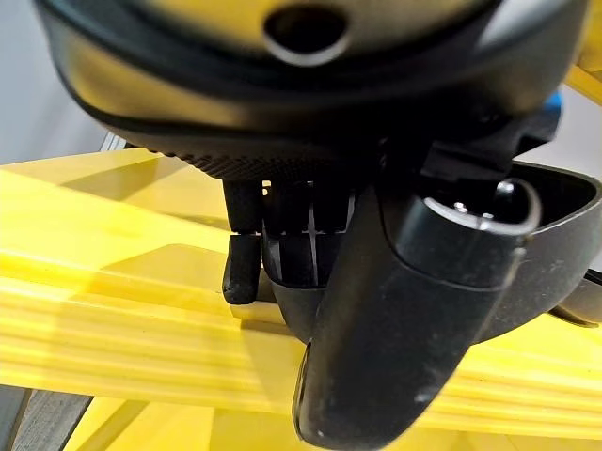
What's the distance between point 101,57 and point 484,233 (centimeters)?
7.0 cm.
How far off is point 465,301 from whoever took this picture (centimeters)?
5.7 cm.
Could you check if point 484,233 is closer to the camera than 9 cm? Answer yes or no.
Yes.
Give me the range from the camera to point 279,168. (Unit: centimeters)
8.2 cm.
